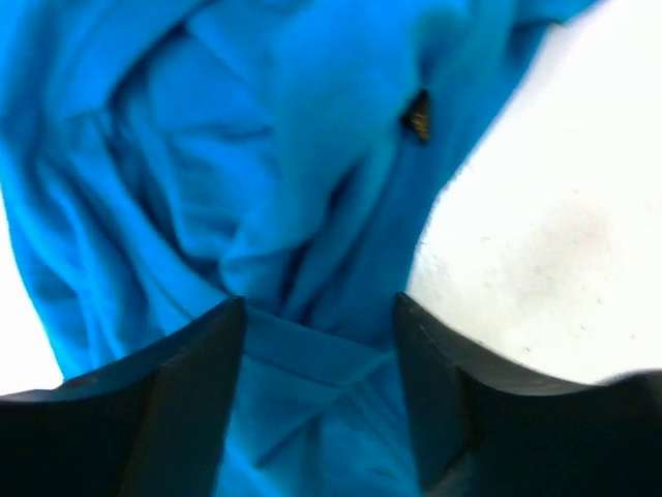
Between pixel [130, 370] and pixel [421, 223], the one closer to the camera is pixel [130, 370].
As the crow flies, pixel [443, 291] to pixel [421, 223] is 37 millimetres.
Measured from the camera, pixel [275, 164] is 155 millimetres away.
